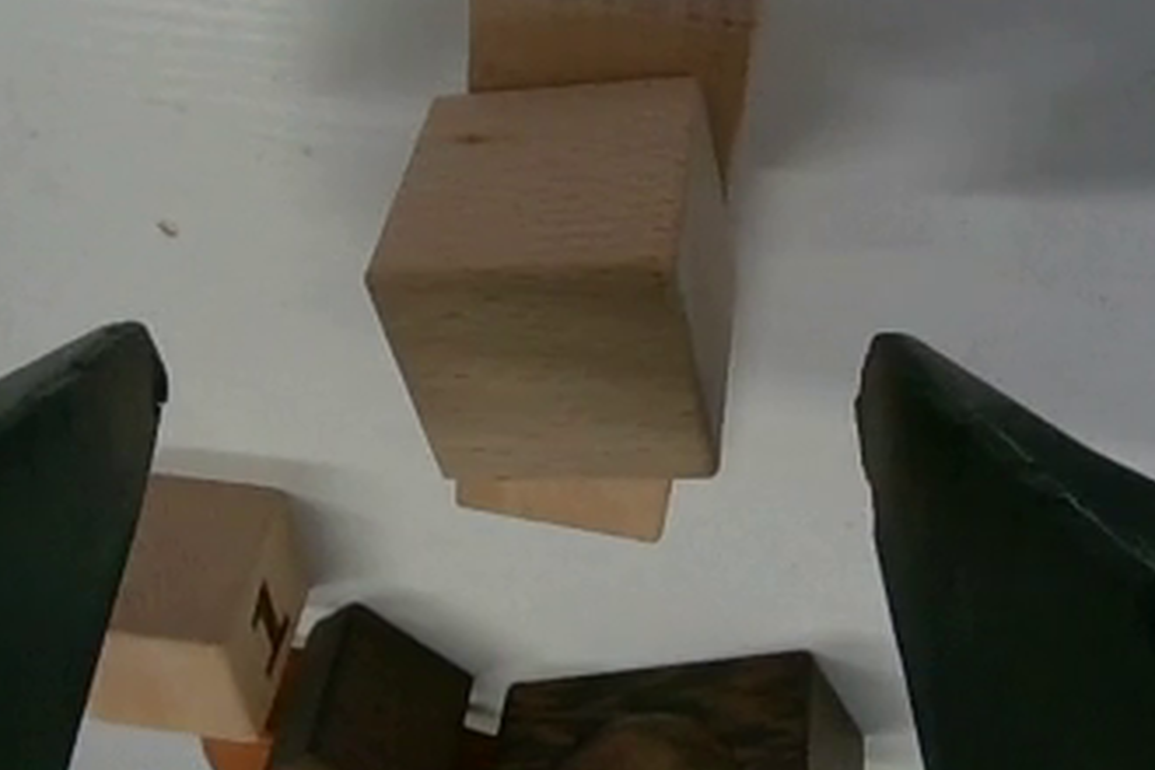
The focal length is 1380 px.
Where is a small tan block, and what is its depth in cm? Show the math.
Pixel: (211, 600)
Edges: (173, 729), (243, 483)
Size in the image = √((243 − 173)² + (729 − 483)²) = 256 px
Real size ≈ 4.0 cm
Depth = focal length × real size ÷ size in the image = 1380 × 4.0 ÷ 256 = 21.6 cm
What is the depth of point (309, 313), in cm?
19.8
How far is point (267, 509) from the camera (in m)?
0.225
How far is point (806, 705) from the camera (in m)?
0.226
